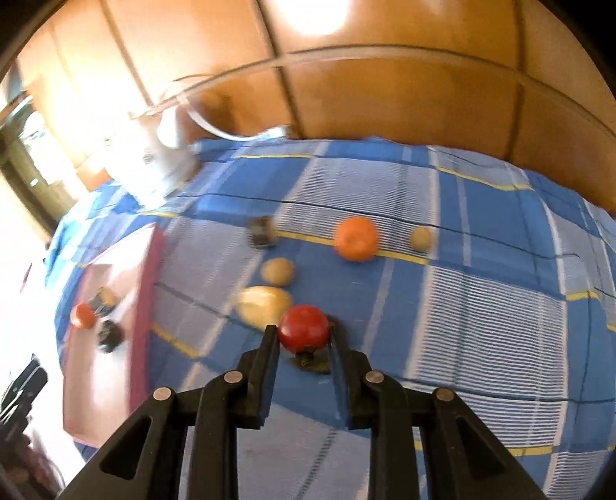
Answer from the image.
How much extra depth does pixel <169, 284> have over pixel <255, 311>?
about 0.064 metres

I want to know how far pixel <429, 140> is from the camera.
about 0.310 metres

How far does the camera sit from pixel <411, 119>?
about 0.294 metres

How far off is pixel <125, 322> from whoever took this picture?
about 0.234 metres

